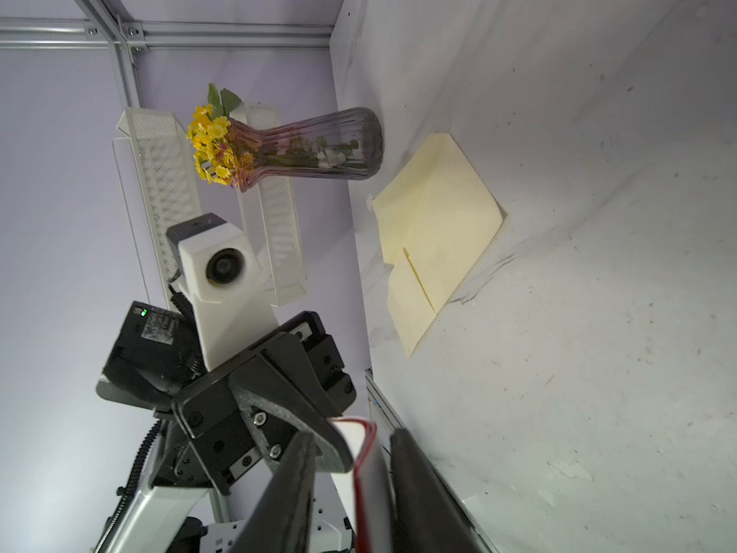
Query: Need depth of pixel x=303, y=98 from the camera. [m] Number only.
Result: 0.659
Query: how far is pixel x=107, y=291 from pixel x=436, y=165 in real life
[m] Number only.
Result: 0.661
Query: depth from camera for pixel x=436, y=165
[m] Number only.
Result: 0.345
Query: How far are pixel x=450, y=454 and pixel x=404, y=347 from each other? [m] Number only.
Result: 0.156
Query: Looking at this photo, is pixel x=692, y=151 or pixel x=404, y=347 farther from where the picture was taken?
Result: pixel x=404, y=347
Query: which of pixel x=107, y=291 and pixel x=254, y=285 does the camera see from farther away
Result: pixel x=107, y=291
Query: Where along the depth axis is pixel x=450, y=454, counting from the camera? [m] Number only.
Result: 0.436
